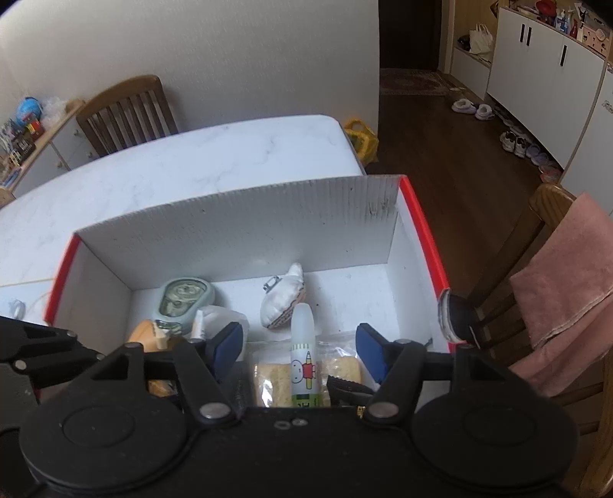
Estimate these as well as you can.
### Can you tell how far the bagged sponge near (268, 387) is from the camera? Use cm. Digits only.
19.4

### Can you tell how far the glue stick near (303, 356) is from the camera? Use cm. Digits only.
18.4

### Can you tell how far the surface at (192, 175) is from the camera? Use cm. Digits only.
38.8

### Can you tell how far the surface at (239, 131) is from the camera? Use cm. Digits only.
43.7

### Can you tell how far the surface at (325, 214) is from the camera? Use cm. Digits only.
20.9

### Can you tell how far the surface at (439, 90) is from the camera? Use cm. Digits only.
196.8

